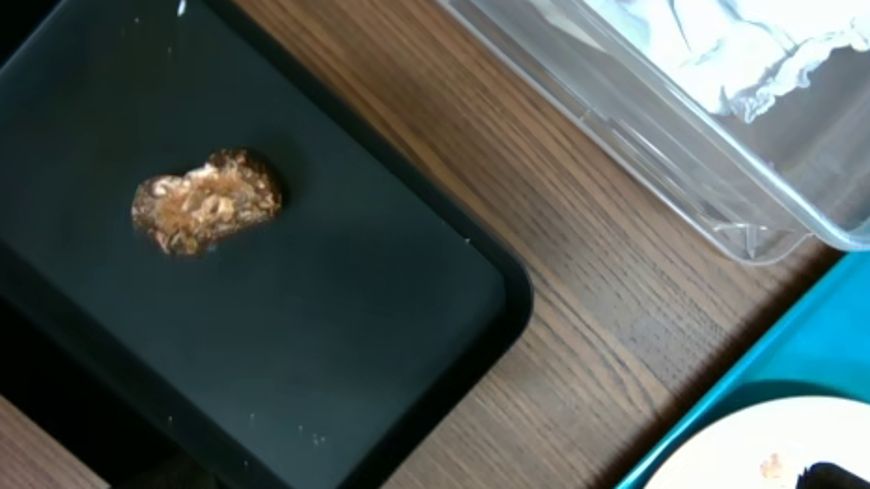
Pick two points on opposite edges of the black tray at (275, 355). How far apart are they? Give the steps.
Physical span ≈ 19.2 cm
Opposite edges: (11, 400), (306, 72)
Apparent span = sqrt((306 - 11)^2 + (400 - 72)^2) = 441 px
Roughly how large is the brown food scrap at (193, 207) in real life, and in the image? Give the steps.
Physical span ≈ 6.6 cm
Opposite edges: (140, 229), (273, 176)
Apparent span = sqrt((273 - 140)^2 + (229 - 176)^2) = 143 px
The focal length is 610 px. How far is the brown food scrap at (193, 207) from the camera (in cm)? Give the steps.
Depth = focal length * physical span / apparent span = 610 * 6.6 / 143 = 28.2 cm
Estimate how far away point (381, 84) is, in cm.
29.5
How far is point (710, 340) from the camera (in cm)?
30.5
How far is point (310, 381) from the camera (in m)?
0.30
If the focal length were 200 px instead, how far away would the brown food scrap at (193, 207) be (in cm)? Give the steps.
Depth = focal length * physical span / apparent span = 200 * 6.6 / 143 = 9.2 cm
